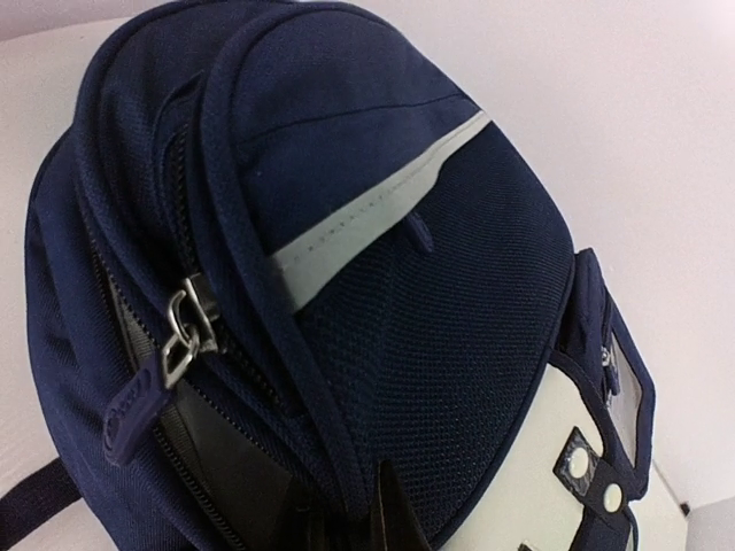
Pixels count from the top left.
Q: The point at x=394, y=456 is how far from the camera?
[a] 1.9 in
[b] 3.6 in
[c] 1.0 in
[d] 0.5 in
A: b
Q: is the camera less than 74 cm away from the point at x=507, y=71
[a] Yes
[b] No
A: a
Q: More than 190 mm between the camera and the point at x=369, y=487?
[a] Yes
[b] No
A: b
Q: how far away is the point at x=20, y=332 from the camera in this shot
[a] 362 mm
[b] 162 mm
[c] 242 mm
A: b
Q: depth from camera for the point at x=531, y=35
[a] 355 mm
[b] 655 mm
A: a
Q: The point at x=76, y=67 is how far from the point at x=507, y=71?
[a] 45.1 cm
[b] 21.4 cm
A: a
